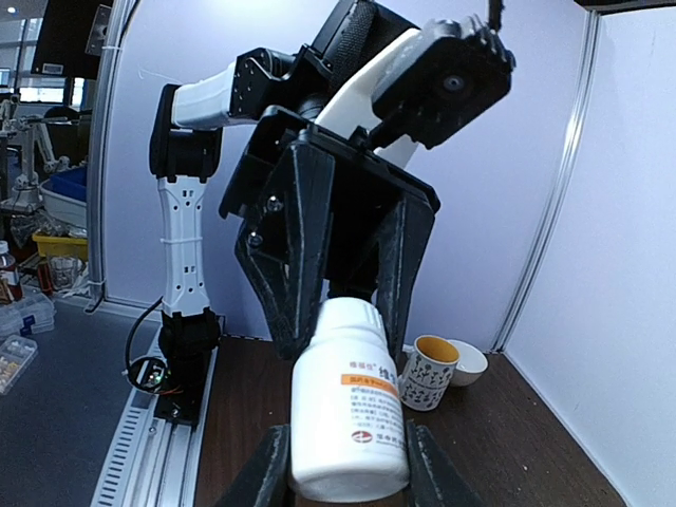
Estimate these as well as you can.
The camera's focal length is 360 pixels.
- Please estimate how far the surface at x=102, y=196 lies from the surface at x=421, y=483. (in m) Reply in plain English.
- Approximately 0.747 metres.
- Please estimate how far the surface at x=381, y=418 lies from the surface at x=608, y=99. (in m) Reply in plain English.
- Approximately 0.910 metres.
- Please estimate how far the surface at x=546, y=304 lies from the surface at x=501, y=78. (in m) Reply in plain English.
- Approximately 0.831 metres.
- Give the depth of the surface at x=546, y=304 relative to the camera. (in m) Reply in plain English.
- Looks like 0.781 metres.
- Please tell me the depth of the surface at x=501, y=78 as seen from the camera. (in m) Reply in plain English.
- Around 0.107 metres.
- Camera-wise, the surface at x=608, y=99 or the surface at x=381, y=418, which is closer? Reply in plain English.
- That would be the surface at x=381, y=418.
